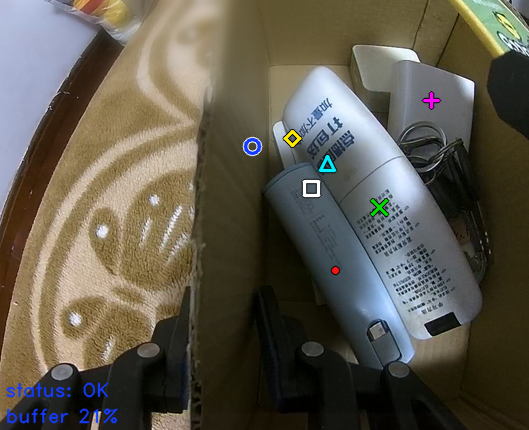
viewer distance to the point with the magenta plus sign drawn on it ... 12.6 cm.
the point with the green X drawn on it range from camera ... 11.5 cm.
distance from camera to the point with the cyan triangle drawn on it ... 13.0 cm.
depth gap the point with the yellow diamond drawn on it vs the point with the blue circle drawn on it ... 3.3 cm.
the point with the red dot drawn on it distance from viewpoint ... 12.1 cm.
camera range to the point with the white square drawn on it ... 12.9 cm.
